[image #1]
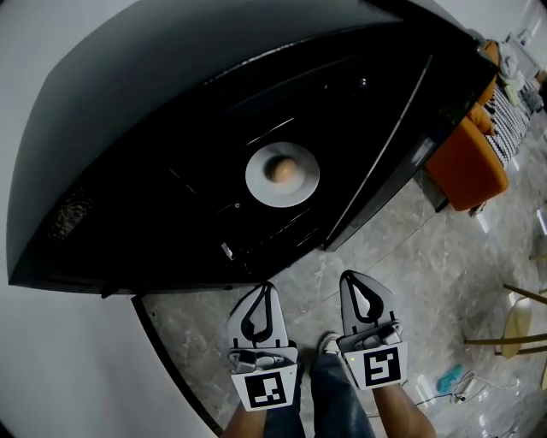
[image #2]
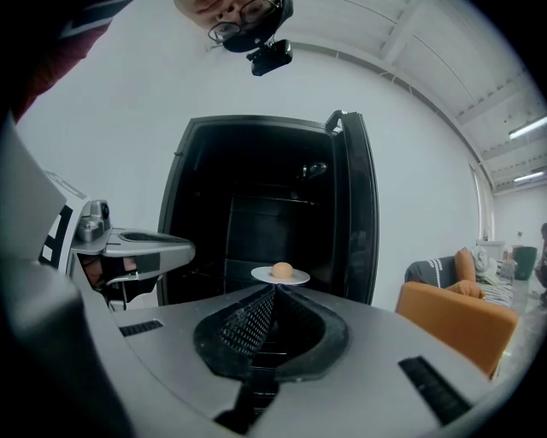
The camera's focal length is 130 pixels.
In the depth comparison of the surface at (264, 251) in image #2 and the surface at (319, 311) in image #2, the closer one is the surface at (319, 311) in image #2.
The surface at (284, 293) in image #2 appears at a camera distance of 9.3 centimeters.
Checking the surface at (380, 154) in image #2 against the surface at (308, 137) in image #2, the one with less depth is the surface at (308, 137) in image #2.
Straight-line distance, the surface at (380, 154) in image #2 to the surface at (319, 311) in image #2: 100.8 centimeters.
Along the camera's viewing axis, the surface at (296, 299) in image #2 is 8.1 centimeters out.
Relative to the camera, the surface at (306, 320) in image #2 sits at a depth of 6.8 centimeters.
